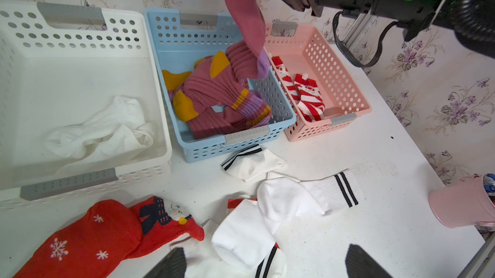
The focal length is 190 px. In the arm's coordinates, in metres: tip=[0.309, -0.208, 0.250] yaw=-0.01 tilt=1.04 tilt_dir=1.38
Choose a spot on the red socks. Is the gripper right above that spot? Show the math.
Red socks: pixel (80, 251)
Going straight down, the gripper lands at: (221, 265)
Offset right in the image ≈ -0.170 m
Offset up in the image ≈ 0.012 m
Image right, in the arm's axes = (cos(yaw), sin(yaw)) = (cos(-0.01), sin(-0.01)) = (1.000, -0.010)
Image up, in the arm's axes = (-sin(yaw), cos(yaw)) = (0.010, 1.000)
Move = offset right · image right + offset up · image up = -0.170 · (1.000, -0.010) + 0.012 · (0.010, 1.000) = (-0.170, 0.014) m
Goal = tip + move = (0.309, -0.208) + (-0.170, 0.014) = (0.139, -0.194) m
Distance to move = √((-0.170)² + 0.014²) = 0.171 m
Lined up (within 0.02 m)? 0.171 ≥ 0.02, so no
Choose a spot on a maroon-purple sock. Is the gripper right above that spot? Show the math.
Maroon-purple sock: pixel (246, 18)
Going straight down, the gripper lands at: (221, 265)
Offset right in the image ≈ -0.017 m (measured parallel to the ground, though from here the point appears right of the landing spot)
Offset up in the image ≈ 0.295 m
Image right, in the arm's axes = (cos(yaw), sin(yaw)) = (cos(-0.01), sin(-0.01)) = (1.000, -0.010)
Image up, in the arm's axes = (-sin(yaw), cos(yaw)) = (0.010, 1.000)
Move = offset right · image right + offset up · image up = -0.017 · (1.000, -0.010) + 0.295 · (0.010, 1.000) = (-0.014, 0.295) m
Goal = tip + move = (0.309, -0.208) + (-0.014, 0.295) = (0.295, 0.087) m
Distance to move = √((-0.014)² + 0.295²) = 0.295 m
Lined up (within 0.02 m)? 0.295 ≥ 0.02, so no
